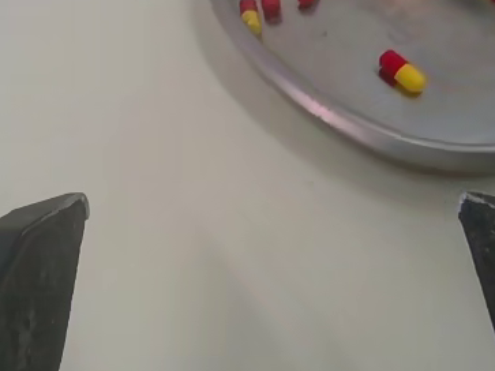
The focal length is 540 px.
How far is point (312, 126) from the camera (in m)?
0.20
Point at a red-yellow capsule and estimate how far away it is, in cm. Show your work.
Pixel: (394, 64)
Opposite edges: (380, 56), (422, 89)
Size in the image = sqrt((422 - 380)**2 + (89 - 56)**2) = 53 px
Real size ~ 2.0 cm
Distance from the camera = focal length * real size / size in the image = 540 * 2.0 / 53 = 20.4 cm
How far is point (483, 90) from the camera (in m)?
0.20
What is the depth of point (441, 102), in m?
0.20
